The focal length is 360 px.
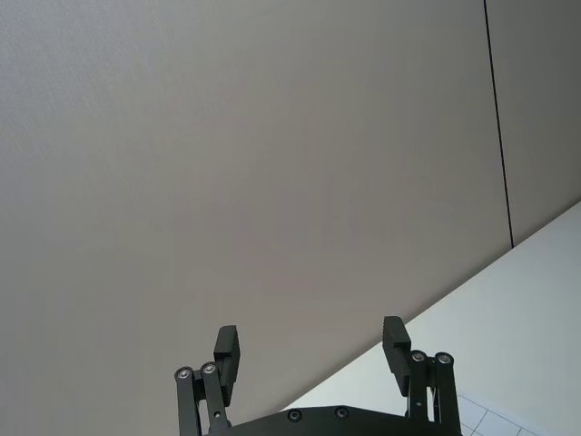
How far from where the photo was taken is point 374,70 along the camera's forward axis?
0.39 meters

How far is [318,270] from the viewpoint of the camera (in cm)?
38.0

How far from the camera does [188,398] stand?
14.8 cm

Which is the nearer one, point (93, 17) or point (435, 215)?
point (93, 17)

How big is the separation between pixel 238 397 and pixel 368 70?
362 mm

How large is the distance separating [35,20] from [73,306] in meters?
0.20

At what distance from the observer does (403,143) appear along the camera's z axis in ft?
1.38

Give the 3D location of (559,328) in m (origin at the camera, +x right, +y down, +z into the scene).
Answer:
(0.288, 0.124, 0.380)

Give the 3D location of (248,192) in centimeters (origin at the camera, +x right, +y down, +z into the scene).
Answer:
(-4.0, -1.9, 33.1)

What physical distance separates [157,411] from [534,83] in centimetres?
65.4

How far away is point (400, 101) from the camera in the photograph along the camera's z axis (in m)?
0.41

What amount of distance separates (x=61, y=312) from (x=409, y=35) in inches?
17.25

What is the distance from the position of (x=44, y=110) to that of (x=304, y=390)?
13.89 inches

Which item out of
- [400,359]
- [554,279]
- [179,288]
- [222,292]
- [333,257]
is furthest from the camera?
[554,279]

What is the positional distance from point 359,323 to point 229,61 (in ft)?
1.02

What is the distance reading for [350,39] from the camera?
1.207 feet

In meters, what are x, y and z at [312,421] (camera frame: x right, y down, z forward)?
(0.007, 0.071, 0.120)

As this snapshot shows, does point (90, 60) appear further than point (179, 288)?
No

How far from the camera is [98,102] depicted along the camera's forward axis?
264 mm

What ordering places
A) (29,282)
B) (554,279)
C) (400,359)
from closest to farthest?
1. (400,359)
2. (29,282)
3. (554,279)

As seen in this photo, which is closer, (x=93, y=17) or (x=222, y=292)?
(x=93, y=17)

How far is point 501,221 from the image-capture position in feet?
1.77

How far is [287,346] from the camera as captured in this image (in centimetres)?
37.2
